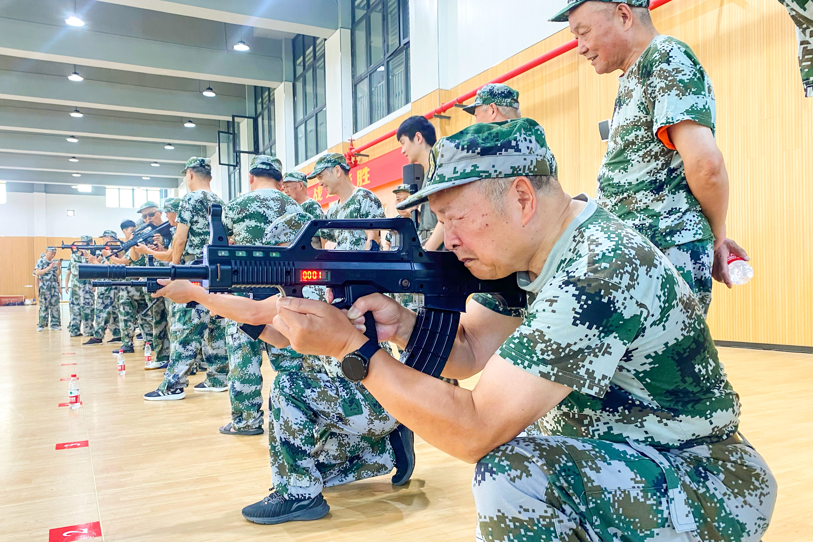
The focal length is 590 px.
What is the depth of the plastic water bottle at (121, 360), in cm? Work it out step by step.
Edges: (120, 349), (121, 375)
True size: about 22.8 cm
Apparent size = sqrt((121 - 120)^2 + (375 - 349)^2) = 26 px
Distance = focal length * true size / apparent size = 590 * 22.8 / 26 = 517.4 cm
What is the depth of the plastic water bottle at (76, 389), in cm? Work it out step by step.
Edges: (74, 373), (74, 409)
True size: about 23.6 cm
Apparent size = 409 - 373 = 36 px
Distance = focal length * true size / apparent size = 590 * 23.6 / 36 = 386.8 cm
